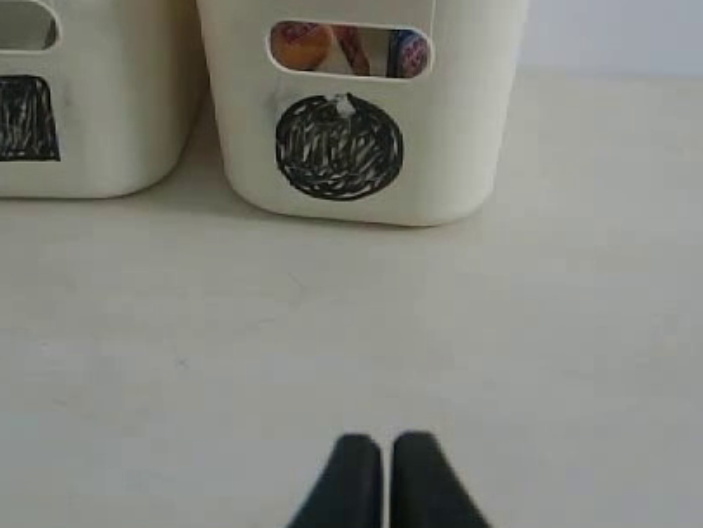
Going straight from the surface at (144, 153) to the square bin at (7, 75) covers 0.081 metres.
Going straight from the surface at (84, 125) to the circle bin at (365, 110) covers 0.145 metres.
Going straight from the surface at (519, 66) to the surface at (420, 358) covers 0.344 metres.
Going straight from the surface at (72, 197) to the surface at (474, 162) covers 0.220 metres.
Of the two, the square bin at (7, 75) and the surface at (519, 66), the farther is the surface at (519, 66).
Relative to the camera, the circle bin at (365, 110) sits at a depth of 0.431 metres.
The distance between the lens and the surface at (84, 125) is 0.450 metres.
